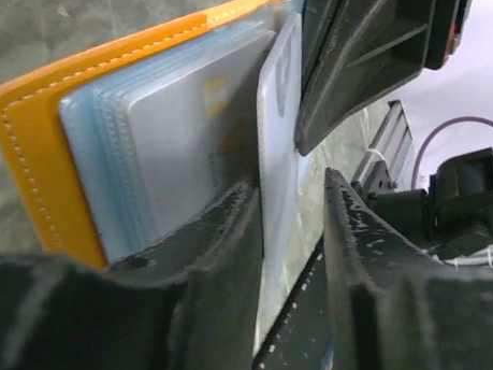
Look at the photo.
What's the horizontal offset of the orange cover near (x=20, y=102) from the tool tip in this view, in centimeters? Number only. Use signs: + is right.
-5.6
